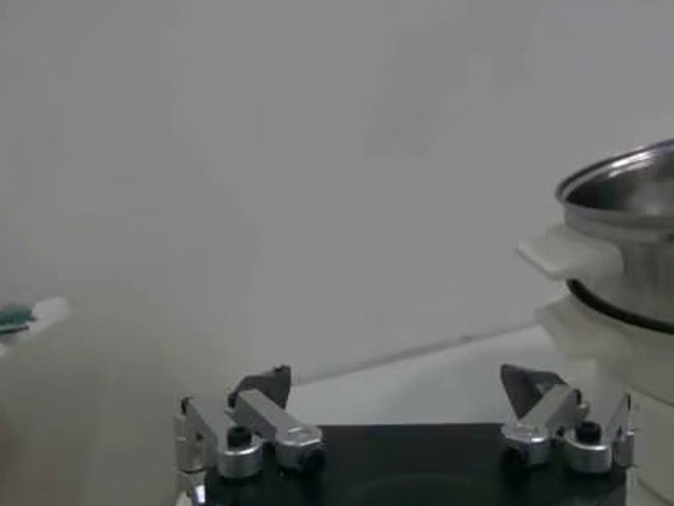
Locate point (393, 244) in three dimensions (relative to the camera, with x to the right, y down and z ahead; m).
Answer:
(0.072, -0.011, 0.668)

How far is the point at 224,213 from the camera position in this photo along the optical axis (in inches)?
26.00

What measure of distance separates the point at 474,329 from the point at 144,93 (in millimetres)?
503

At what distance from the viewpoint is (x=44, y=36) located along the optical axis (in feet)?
2.00

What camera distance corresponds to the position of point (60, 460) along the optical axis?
0.76 m

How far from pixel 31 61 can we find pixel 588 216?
61.9 centimetres

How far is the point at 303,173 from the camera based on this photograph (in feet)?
2.12

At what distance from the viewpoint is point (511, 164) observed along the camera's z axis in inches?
25.11

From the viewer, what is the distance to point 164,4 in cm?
60.0

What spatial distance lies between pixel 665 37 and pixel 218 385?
2.333 feet

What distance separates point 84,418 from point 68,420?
22 mm

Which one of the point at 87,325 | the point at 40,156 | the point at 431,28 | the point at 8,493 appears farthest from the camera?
the point at 8,493

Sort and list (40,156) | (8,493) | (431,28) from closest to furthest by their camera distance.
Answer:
(431,28)
(40,156)
(8,493)

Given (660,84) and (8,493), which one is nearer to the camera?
(660,84)

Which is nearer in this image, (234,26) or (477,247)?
(234,26)

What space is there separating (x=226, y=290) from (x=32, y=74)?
334mm

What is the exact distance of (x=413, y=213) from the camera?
656 millimetres

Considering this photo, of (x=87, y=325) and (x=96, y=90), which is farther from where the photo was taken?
(x=87, y=325)

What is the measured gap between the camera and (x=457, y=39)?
0.60 meters

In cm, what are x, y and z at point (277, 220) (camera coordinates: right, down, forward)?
(-7.2, -4.1, 66.2)

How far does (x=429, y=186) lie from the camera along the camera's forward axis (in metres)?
0.65

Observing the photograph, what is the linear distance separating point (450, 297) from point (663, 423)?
37.6 cm

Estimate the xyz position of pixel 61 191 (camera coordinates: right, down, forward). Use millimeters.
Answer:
(-333, -75, 657)
